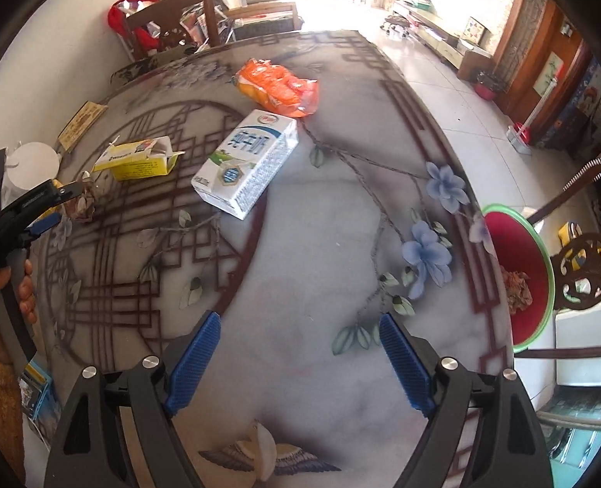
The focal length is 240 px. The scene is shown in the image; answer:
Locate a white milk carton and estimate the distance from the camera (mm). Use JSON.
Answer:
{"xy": [248, 162], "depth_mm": 201}

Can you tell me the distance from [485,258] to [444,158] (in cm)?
12.9

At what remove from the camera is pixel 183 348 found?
80 mm

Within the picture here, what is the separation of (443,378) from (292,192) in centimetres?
20.5

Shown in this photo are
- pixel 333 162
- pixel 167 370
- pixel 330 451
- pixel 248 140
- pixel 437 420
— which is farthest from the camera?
pixel 333 162

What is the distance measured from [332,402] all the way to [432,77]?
240.2 cm

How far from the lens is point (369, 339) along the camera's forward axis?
0.593 ft

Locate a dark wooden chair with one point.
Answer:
(581,271)

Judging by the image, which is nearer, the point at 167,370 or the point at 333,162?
the point at 167,370

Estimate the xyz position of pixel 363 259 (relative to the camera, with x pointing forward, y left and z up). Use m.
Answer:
(0.205, -0.055, -0.014)

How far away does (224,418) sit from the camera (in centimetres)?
16.2

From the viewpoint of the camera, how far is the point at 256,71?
8.89 inches

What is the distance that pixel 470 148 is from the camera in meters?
1.182

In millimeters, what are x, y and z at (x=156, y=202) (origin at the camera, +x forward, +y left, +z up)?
(244, 172, 51)

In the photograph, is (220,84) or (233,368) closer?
(233,368)

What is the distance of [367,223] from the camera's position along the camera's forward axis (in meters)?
0.216

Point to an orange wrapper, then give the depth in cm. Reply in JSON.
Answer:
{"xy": [279, 87], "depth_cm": 23.4}

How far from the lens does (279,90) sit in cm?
23.6

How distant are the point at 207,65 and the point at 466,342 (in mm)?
611

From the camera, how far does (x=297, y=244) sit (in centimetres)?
21.4
